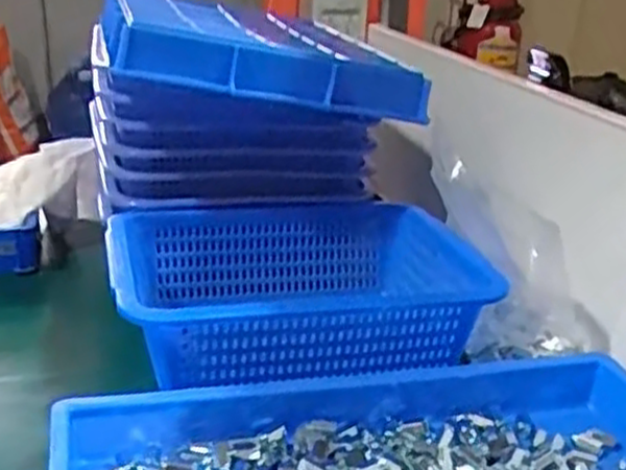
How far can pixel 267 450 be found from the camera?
557 millimetres

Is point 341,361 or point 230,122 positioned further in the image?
point 230,122

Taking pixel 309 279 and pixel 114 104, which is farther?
pixel 309 279

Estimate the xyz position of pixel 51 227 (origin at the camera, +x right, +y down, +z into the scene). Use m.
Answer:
(-0.295, -0.009, 0.923)

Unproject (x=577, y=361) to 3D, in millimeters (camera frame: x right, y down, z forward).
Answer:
(205, 98, 632)

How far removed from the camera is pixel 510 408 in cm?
63.3

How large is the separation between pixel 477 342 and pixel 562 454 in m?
0.134

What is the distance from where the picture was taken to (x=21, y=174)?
872 millimetres

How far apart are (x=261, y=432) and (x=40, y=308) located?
0.300 meters

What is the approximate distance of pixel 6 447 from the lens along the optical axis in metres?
0.569

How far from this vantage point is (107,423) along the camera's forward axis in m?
0.546

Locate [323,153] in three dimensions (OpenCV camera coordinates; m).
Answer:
(0.010, -0.077, 0.764)

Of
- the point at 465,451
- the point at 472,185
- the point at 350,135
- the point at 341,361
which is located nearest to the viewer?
the point at 465,451

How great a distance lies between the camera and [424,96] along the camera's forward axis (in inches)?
28.77

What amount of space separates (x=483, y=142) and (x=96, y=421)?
1.231ft

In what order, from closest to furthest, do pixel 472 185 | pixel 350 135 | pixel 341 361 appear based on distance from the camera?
1. pixel 341 361
2. pixel 472 185
3. pixel 350 135

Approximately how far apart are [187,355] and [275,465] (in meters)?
0.101

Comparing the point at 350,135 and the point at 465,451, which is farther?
the point at 350,135

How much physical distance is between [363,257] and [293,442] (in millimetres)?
275

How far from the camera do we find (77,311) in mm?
751

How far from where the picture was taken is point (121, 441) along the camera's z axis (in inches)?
21.76

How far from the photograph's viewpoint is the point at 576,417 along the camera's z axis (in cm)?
63.8

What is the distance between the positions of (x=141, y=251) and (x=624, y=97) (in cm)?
59.5
